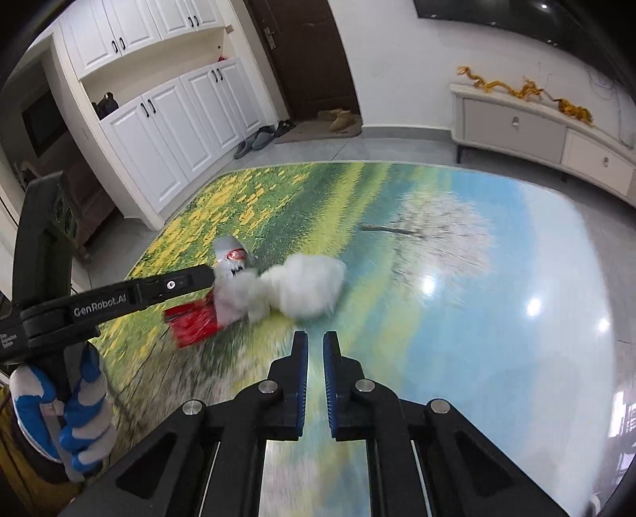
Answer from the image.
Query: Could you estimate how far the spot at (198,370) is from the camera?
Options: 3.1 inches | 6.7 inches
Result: 6.7 inches
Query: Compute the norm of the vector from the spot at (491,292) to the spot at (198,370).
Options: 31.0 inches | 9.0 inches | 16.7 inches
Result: 9.0 inches
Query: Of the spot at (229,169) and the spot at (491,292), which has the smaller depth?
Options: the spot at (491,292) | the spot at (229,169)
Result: the spot at (491,292)
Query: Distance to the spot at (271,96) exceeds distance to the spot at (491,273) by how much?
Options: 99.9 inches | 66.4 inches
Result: 66.4 inches
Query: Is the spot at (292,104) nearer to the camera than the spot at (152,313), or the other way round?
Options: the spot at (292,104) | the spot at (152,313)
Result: the spot at (152,313)
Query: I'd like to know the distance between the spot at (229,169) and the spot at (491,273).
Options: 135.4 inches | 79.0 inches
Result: 79.0 inches
